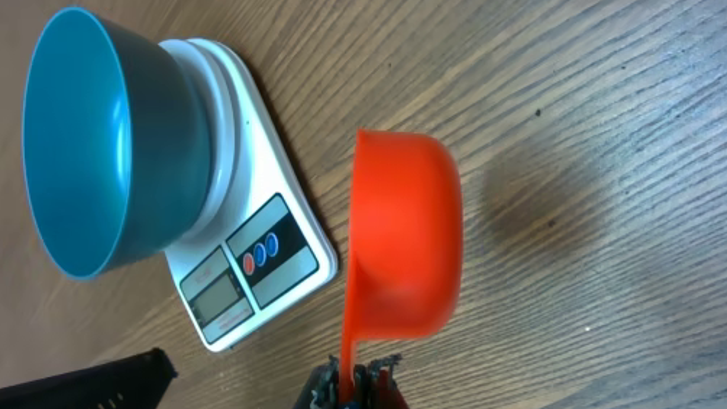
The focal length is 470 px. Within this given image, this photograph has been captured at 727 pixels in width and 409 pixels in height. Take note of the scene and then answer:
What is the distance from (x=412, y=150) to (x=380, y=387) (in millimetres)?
67

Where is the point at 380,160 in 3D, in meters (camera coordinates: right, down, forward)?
(0.004, -0.011, 0.123)

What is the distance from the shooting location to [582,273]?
0.207m

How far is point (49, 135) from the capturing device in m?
0.348

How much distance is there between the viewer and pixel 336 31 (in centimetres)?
29.2

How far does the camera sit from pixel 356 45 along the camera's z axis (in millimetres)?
282

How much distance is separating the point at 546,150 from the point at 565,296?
0.067 meters

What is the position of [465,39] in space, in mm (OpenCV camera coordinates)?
(51, -83, 239)

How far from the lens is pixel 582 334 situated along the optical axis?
0.679 ft

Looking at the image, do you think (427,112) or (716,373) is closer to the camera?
(716,373)

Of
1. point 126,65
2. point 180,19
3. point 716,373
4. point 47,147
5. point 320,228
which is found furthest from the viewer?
point 180,19

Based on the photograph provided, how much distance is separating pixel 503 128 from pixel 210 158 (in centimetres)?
18.0

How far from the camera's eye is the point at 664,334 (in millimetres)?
188

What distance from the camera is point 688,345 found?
0.599 ft

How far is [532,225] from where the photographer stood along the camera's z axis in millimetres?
220

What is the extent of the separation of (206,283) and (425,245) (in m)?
0.271

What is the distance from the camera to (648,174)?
19.1 cm

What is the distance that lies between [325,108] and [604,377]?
21.2 cm

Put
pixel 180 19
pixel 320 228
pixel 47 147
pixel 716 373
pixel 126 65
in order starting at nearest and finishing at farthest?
pixel 716 373 < pixel 126 65 < pixel 320 228 < pixel 47 147 < pixel 180 19

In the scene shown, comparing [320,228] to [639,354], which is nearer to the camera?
[639,354]

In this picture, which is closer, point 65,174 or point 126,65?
point 126,65

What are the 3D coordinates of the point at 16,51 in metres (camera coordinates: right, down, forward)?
(-0.420, -0.185, 0.571)

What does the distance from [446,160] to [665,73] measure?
120 mm
